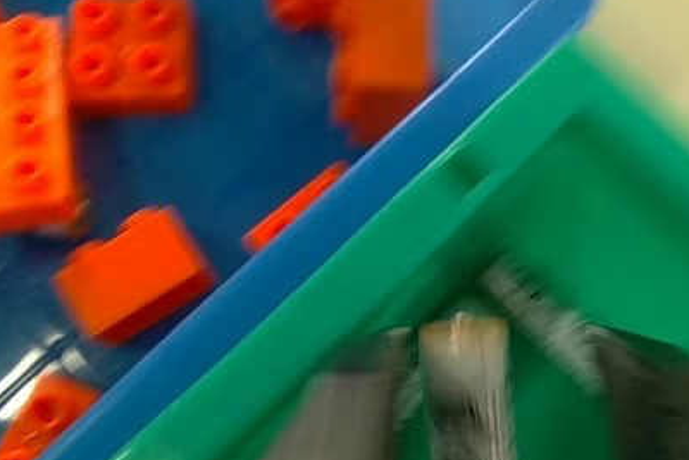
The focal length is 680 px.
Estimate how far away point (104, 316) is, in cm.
15.4
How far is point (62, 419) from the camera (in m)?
0.147
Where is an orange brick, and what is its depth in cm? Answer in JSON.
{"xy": [121, 285], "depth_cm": 15.5}
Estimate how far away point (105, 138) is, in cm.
18.1
